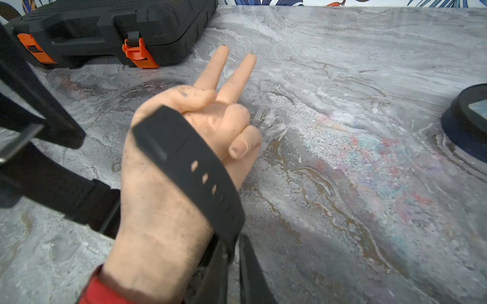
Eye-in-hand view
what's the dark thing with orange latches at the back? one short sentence It's a hard plastic carrying case.
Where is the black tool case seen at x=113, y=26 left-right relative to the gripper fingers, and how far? 19.3 cm to the left
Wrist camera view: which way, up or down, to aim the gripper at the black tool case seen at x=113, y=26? Up
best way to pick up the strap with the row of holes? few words Pinch its flat sides gently
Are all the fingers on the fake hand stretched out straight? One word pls No
